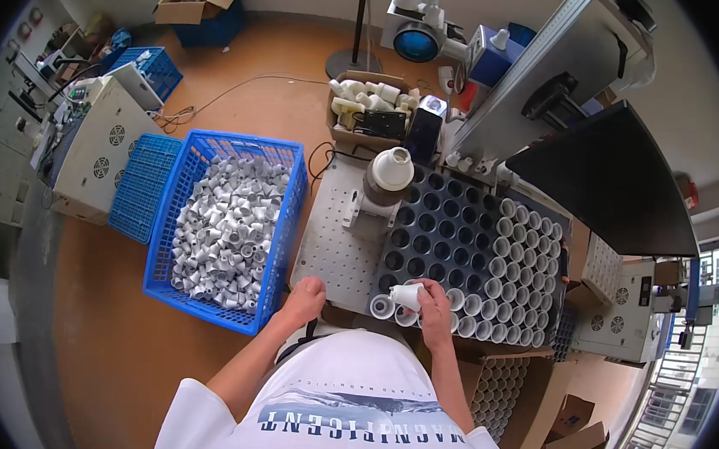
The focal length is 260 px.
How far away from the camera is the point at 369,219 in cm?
64.3

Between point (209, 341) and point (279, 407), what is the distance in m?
1.059

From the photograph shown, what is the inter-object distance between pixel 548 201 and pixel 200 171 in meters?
1.652

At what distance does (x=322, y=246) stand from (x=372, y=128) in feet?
1.019

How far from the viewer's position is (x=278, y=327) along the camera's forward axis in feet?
1.308

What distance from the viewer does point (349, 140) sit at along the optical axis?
669mm

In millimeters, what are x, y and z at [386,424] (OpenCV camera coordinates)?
(31, 213, 218)

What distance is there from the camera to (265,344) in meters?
0.376

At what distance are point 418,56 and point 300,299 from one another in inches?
19.83

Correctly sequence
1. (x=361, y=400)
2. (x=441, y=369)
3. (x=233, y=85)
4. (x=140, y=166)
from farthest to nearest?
(x=233, y=85)
(x=140, y=166)
(x=441, y=369)
(x=361, y=400)

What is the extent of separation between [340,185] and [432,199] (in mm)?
232

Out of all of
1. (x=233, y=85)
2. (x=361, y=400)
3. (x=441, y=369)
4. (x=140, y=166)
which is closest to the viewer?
(x=361, y=400)

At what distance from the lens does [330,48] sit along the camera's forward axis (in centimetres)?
166.6

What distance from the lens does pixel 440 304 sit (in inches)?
16.80

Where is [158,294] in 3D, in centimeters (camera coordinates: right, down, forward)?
(-92.1, 31.1, 90.4)

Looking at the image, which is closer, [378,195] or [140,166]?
[378,195]

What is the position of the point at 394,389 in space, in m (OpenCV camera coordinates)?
(0.045, 0.206, 0.278)

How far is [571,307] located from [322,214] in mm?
1880

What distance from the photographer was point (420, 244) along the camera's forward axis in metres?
0.616

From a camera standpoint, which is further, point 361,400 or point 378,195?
point 378,195

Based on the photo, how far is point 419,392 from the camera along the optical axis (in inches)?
11.10

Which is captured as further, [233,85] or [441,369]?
[233,85]

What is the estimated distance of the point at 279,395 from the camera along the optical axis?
0.243 meters
